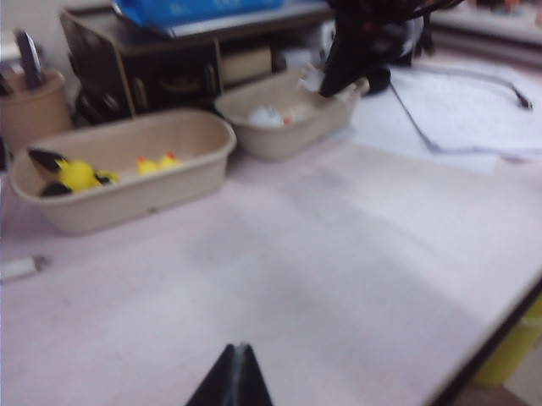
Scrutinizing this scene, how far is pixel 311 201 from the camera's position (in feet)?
1.154

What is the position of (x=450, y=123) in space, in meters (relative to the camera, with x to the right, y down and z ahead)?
(0.212, -0.098, 0.473)

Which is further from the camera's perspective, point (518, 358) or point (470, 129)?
point (518, 358)

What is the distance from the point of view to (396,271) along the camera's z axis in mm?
282

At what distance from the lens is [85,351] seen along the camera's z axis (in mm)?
235

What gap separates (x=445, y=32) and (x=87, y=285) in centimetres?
77.5

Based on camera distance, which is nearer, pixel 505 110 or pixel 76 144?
pixel 76 144

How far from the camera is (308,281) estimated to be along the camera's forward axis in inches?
10.84

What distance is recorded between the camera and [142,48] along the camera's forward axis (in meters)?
0.369

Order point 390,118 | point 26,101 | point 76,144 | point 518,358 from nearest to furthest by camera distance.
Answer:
point 26,101
point 76,144
point 390,118
point 518,358

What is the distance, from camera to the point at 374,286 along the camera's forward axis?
271 mm

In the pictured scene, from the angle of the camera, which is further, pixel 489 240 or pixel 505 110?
pixel 505 110

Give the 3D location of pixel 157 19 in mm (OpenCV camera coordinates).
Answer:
(-125, -191, 401)

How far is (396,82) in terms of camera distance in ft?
1.936

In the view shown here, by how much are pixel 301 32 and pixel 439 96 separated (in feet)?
0.696

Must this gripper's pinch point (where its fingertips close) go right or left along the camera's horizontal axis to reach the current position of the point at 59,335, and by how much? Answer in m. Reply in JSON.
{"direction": "left", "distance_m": 0.129}

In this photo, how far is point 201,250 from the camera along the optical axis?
0.303m

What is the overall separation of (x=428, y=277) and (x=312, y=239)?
0.297 ft

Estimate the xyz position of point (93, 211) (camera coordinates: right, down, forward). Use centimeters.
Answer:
(-14.4, 0.6, 30.1)

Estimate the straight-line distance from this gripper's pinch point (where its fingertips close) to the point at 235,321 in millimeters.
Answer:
160

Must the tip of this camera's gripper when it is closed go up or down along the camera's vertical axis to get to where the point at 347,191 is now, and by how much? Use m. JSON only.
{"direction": "up", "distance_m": 0.050}

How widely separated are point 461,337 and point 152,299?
7.98 inches

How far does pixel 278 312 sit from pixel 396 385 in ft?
0.270

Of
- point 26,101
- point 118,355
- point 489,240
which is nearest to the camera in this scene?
point 118,355

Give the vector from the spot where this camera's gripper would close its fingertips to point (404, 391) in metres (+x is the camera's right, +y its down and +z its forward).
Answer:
(0.078, 0.065, 0.117)

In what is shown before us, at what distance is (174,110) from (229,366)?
0.364m

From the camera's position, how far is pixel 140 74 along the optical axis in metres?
0.379
